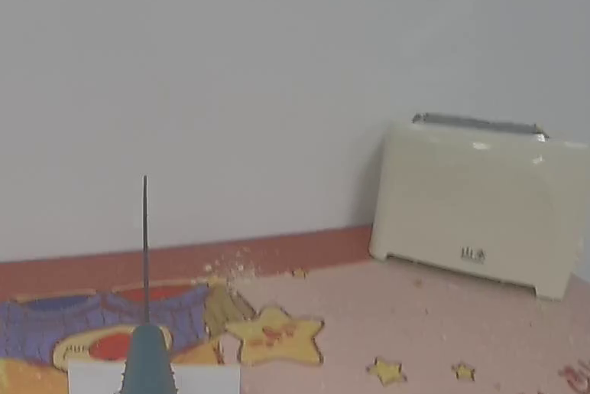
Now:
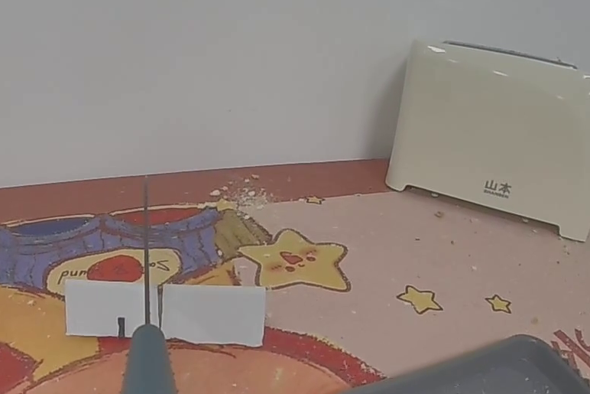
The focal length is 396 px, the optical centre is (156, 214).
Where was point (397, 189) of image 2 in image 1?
[379, 258]
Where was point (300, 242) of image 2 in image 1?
[282, 317]
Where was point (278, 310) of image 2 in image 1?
[255, 385]
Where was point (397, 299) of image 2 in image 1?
[365, 372]
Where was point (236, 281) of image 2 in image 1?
[220, 358]
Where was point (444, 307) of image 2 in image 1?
[409, 377]
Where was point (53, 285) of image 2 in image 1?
[58, 360]
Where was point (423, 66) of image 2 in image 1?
[401, 142]
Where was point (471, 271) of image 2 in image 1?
[441, 339]
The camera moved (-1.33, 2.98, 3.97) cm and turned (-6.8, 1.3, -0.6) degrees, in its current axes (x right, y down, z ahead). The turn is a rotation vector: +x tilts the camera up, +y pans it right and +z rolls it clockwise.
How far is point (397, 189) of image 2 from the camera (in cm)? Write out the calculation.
Same point in image 1: (379, 258)
Lens distortion: too large to triangulate
Depth by eye: about 39.1 cm
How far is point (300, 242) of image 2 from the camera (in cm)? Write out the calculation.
Same point in image 1: (282, 317)
Lens distortion: small
Corrected for the turn = (282, 317) rotated by (6.8, -1.3, 0.6) degrees = (269, 269)
Shift in x = 269 - 300 = -31 px
Pixels from centre = 269 - 156 = 113 px
Depth = (focal length * move right - pixels from centre * move ahead) / shift = (396 * (-1.33) - 113 * 3.97) / (-31) = (-526.68 - 448.61) / (-31) = -975.29 / (-31) = 31.5 cm
